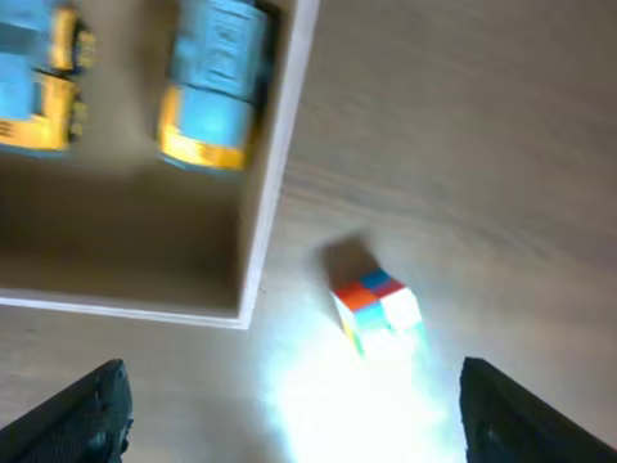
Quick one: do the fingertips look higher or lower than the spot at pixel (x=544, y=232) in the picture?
lower
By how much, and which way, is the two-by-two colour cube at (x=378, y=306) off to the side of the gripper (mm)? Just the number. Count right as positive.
+70
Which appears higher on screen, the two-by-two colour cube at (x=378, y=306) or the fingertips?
the two-by-two colour cube at (x=378, y=306)
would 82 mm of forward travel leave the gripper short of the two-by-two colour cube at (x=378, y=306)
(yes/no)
yes
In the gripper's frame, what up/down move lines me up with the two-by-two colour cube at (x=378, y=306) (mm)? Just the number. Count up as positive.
-114
